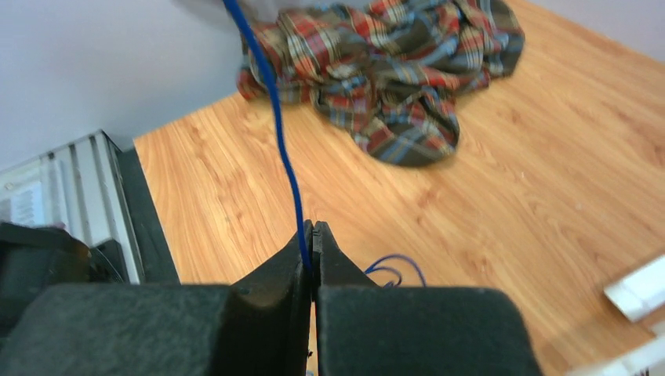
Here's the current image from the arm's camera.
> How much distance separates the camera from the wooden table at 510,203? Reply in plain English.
The wooden table at 510,203 sits about 376 mm away.
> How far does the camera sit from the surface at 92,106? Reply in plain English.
484 mm.
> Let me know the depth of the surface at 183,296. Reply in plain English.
About 33 mm from the camera.
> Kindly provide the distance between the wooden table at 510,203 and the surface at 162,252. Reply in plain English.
It's about 401 mm.
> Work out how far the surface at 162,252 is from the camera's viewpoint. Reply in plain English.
Depth: 391 mm.
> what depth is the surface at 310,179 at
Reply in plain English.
Around 423 mm.
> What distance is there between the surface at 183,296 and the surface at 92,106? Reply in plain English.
Around 572 mm, point to point.
